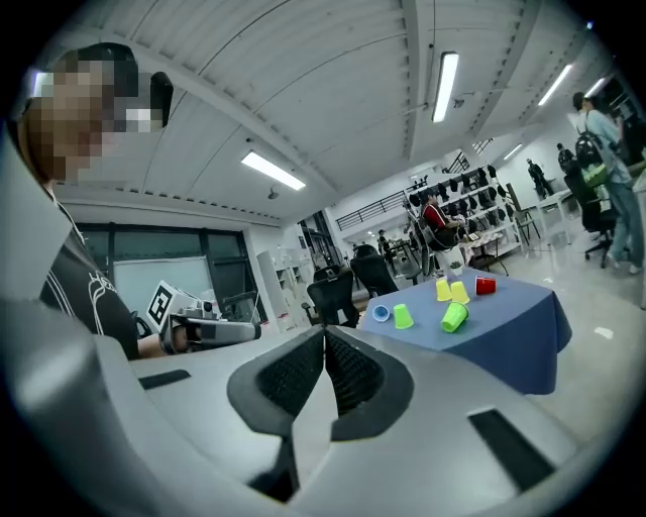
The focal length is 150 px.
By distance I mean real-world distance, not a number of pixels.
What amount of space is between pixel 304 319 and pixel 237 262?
1.992 m

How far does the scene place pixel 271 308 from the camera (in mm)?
3154

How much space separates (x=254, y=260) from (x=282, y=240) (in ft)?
3.971

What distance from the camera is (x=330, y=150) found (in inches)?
92.53

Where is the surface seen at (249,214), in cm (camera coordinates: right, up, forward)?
(-183.6, 92.9, 336.2)

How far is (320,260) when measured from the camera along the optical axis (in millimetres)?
5171

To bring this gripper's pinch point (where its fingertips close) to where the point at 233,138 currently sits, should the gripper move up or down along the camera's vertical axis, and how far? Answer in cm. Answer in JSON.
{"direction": "up", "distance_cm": 147.6}

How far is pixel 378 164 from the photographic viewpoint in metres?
3.172

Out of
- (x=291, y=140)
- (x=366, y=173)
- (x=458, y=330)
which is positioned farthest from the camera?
(x=366, y=173)

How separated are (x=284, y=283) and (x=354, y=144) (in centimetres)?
311.7

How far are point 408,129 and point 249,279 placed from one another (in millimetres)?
4489

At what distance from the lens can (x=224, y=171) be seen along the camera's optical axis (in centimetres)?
189.0

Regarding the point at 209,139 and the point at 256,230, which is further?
the point at 256,230

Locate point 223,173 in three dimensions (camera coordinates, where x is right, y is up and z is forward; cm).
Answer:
(-158.1, 123.2, 191.9)

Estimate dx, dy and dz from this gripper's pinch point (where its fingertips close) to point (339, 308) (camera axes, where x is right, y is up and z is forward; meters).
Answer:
(0.149, -0.547, 1.491)

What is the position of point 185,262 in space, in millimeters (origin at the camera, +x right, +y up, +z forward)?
(-2590, -159, 2199)

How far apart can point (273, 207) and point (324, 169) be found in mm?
1610

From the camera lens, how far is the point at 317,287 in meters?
1.508

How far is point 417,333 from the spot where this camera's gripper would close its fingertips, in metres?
0.508

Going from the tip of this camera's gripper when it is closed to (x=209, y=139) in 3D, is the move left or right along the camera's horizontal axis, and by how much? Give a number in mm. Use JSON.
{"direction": "left", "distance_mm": 1394}

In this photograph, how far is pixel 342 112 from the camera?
1.617 meters

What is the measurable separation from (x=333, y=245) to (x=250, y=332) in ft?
18.535

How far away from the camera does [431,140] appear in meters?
2.533

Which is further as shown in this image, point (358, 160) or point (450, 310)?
point (358, 160)

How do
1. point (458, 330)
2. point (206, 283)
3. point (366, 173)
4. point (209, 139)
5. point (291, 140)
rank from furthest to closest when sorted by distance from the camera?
point (366, 173), point (206, 283), point (291, 140), point (209, 139), point (458, 330)

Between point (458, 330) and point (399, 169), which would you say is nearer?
point (458, 330)

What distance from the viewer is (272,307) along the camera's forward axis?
3.147 m
